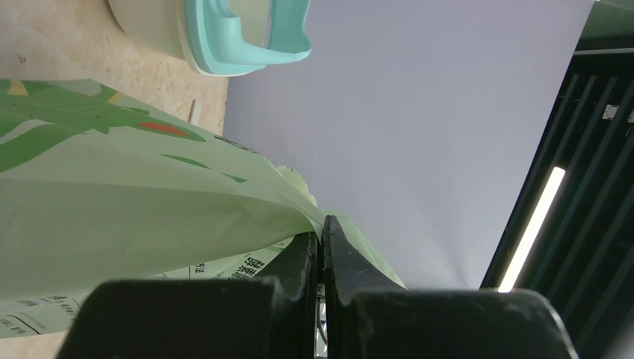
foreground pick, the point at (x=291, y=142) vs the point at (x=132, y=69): the point at (x=132, y=69)
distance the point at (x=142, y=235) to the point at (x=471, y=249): 44.4 in
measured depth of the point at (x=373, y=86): 35.9 in
